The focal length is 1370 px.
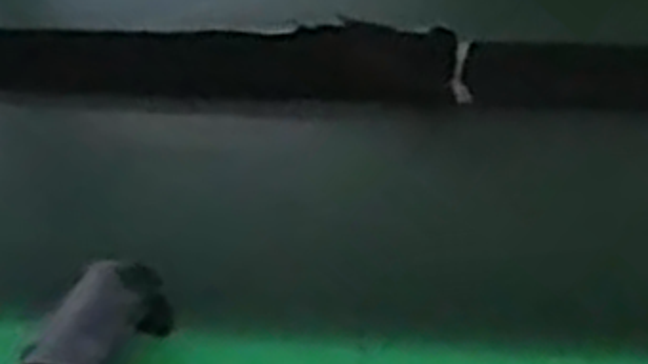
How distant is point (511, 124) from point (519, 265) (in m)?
0.07

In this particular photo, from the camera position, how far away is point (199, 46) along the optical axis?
72.7 centimetres

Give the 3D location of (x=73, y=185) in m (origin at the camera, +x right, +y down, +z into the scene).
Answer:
(-0.125, 0.002, 0.711)

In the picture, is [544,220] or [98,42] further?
[98,42]

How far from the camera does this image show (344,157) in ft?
2.23

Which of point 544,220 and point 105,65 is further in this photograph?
point 105,65

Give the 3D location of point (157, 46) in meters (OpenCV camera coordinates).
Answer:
(-0.086, -0.070, 0.734)

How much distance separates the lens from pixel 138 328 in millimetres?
539

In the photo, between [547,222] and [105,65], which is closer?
[547,222]

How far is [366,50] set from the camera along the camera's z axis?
2.220 ft

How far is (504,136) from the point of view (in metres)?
0.66

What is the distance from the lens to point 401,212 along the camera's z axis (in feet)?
2.25

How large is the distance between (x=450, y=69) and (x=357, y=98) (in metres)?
0.05

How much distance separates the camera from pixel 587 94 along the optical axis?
64.3cm

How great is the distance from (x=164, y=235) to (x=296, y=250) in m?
0.07

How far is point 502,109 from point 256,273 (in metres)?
0.15

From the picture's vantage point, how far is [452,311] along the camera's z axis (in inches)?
27.39

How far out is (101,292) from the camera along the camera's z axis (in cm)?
53.8

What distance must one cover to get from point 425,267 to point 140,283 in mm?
195

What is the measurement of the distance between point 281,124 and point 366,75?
4.9 centimetres

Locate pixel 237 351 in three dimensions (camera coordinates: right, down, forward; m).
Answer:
(-0.034, 0.066, 0.541)
